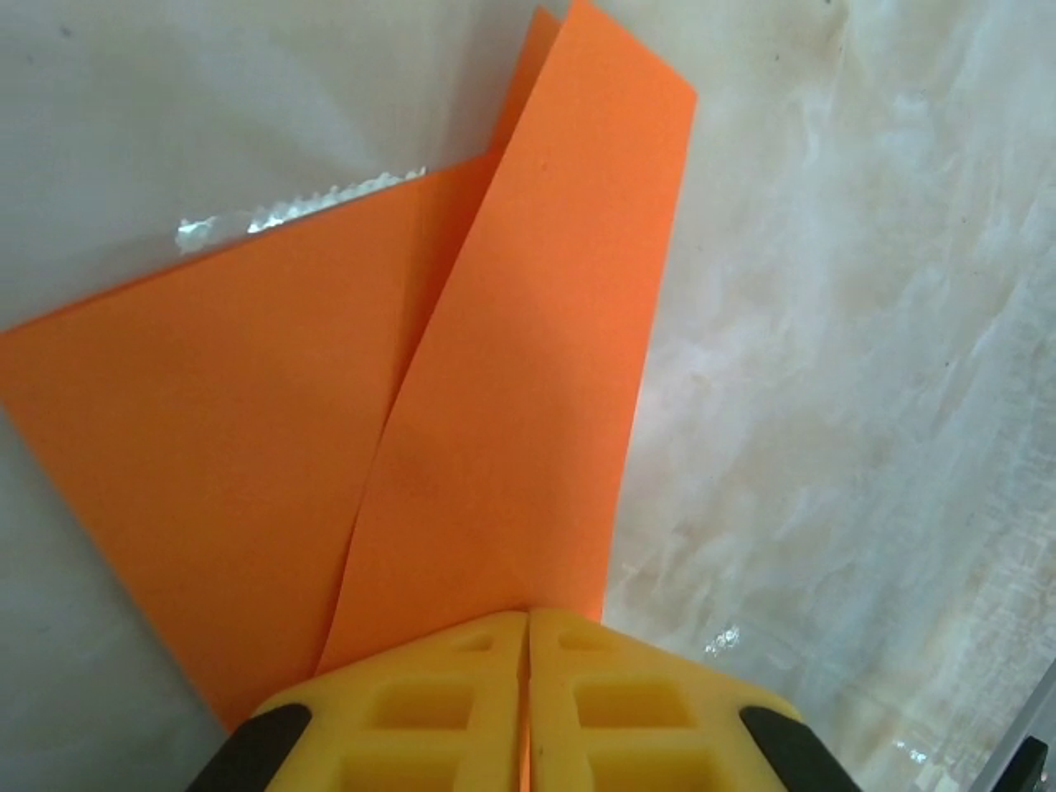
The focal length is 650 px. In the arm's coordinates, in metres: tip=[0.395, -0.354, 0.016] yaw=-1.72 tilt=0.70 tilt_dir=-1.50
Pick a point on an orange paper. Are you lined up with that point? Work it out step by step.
Orange paper: at (489, 507)
Spot straight below the gripper: (522, 638)
Offset right in the image ≈ -0.008 m
Offset up in the image ≈ 0.025 m
Image right, in the arm's axes = (cos(yaw), sin(yaw)) = (cos(-1.72), sin(-1.72)) = (-0.149, -0.989)
Image up, in the arm's axes = (-sin(yaw), cos(yaw)) = (0.989, -0.149)
Move = offset right × image right + offset up × image up = -0.008 × (-0.149, -0.989) + 0.025 × (0.989, -0.149) = (0.026, 0.004) m
Target = tip + move = (0.395, -0.354) + (0.026, 0.004) = (0.421, -0.350) m
Length of the move = √(0.026² + 0.004²) = 0.026 m
Lined up (within 0.02 m)? 0.026 ≥ 0.02, so no
